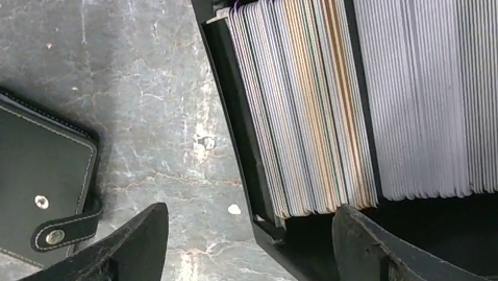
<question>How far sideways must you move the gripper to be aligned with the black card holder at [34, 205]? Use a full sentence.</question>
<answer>The left/right gap between the gripper fingers and the black card holder at [34, 205] measures 5.2 inches left.</answer>
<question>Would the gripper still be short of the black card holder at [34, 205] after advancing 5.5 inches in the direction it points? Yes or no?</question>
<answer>no</answer>
